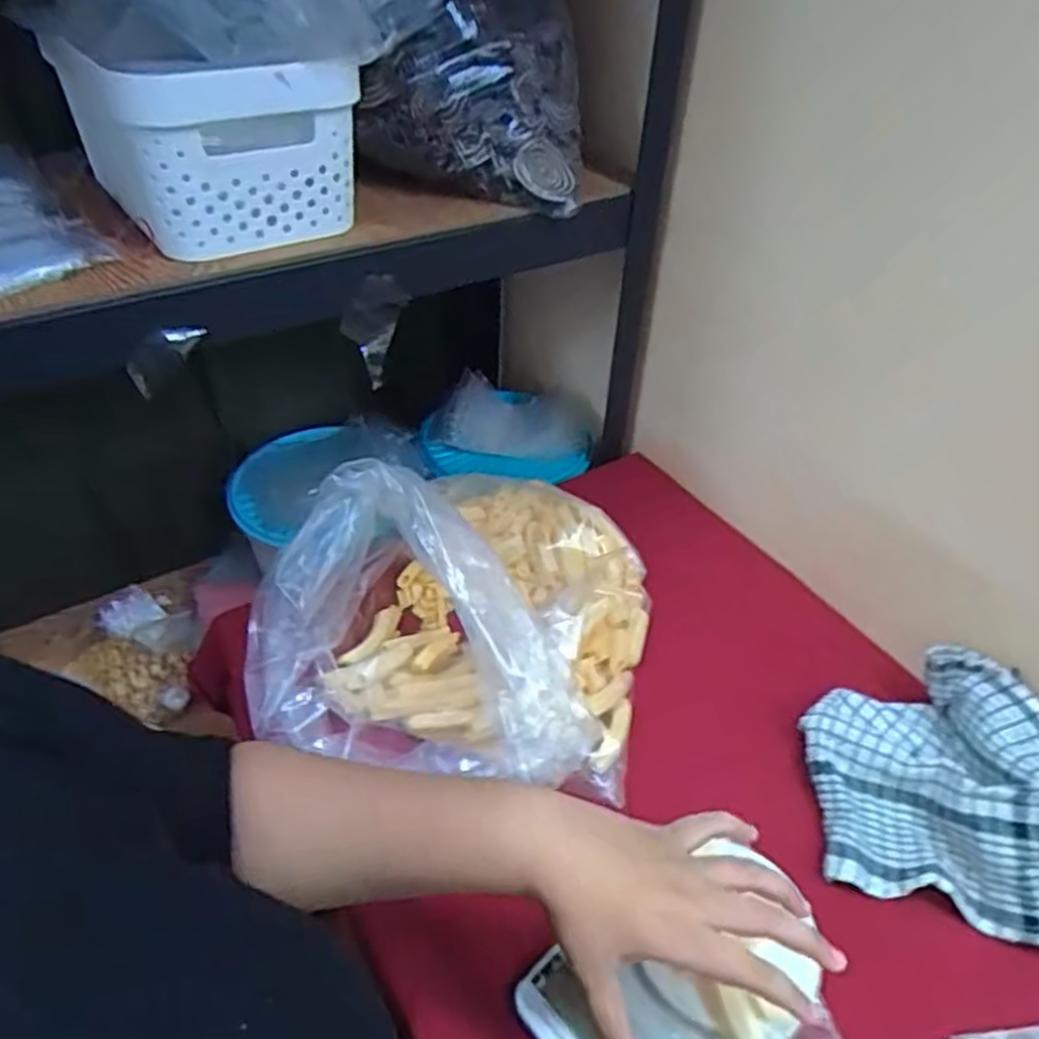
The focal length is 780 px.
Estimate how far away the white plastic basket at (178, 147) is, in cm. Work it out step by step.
Endpoints: (38, 45), (359, 78)
Actual size ~ 24.2 cm
Size in the image = sqrt((359 - 38)**2 + (78 - 45)**2) = 323 px
Distance from the camera = focal length * actual size / size in the image = 780 * 24.2 / 323 = 58.4 cm
